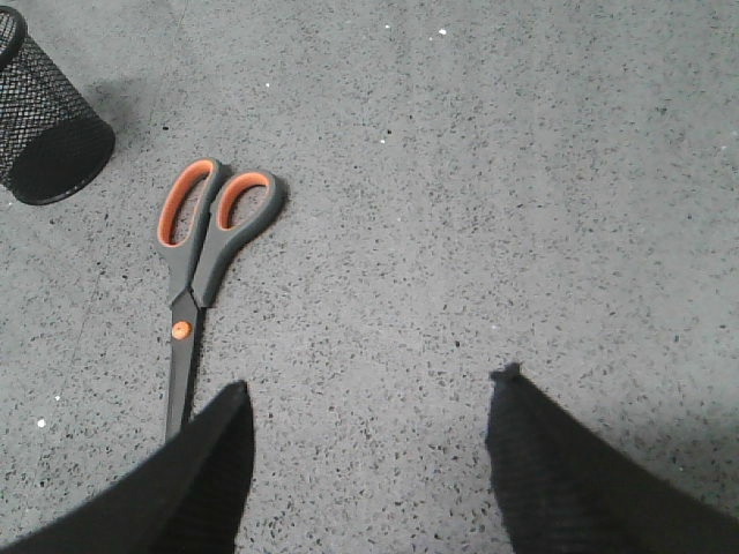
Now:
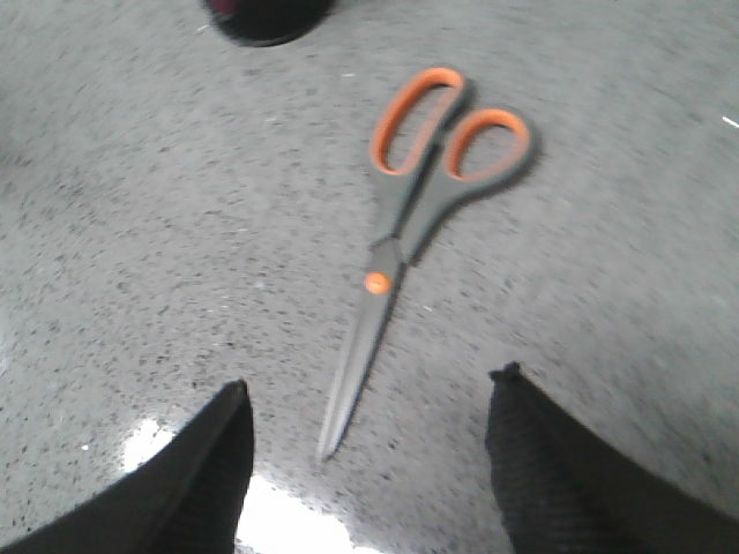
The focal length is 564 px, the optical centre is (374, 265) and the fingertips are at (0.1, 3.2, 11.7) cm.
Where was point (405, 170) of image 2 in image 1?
[187, 239]
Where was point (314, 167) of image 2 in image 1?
[118, 269]
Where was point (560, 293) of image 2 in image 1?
[325, 280]
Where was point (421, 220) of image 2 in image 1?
[207, 269]
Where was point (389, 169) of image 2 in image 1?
[175, 244]
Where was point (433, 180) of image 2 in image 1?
[209, 237]
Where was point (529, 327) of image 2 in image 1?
[309, 312]
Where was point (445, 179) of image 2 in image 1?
[219, 234]
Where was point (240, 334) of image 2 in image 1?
[76, 423]
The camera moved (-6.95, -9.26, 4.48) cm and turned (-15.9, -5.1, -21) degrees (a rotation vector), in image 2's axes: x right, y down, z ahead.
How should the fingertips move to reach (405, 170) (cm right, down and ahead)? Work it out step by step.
In image 1: (187, 239)
Lens distortion: small
Corrected for the turn = (187, 239) rotated by (15.9, 5.1, 21) degrees = (282, 21)
Shift in y = 21 - 170 = -149 px
Pixels from centre = 21 - 265 = -244 px
Depth = (focal length · move down - pixels from centre · move ahead) / shift = (564 · (-9.26) - (-244) · 4.48) / (-149) = (-5222.64 - (-1093.12)) / (-149) = -4129.52 / (-149) = 27.7 cm
Right of the camera = (x - centre x) · depth / focal length = (405 - 374) · 27.7 / 564 = 1.5 cm
Down from the camera = (y - centre y) · depth / focal length = (170 - 265) · 27.7 / 564 = -4.7 cm
From the fingertips = (right, down, depth) - fingertips = (1.5, -4.7, 27.7) - (0.1, 3.2, 11.7) = (1.4, -7.9, 16.0) cm
Would the fingertips close on that exact spot? no
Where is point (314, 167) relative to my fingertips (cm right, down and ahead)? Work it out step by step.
In image 1: (118, 269)
Lens distortion: small
Corrected for the turn = (118, 269) rotated by (15.9, 5.1, 21) degrees = (207, 28)
Shift in y = 28 - 167 = -139 px
Pixels from centre = 28 - 265 = -237 px
Depth = (focal length · move down - pixels from centre · move ahead) / shift = (564 · (-9.26) - (-237) · 4.48) / (-139) = (-5222.64 - (-1061.76)) / (-139) = -4160.88 / (-139) = 29.9 cm
Right of the camera = (x - centre x) · depth / focal length = (314 - 374) · 29.9 / 564 = -3.2 cm
Down from the camera = (y - centre y) · depth / focal length = (167 - 265) · 29.9 / 564 = -5.2 cm
From the fingertips = (right, down, depth) - fingertips = (-3.2, -5.2, 29.9) - (0.1, 3.2, 11.7) = (-3.3, -8.4, 18.2) cm
Would the fingertips close on that exact spot? no
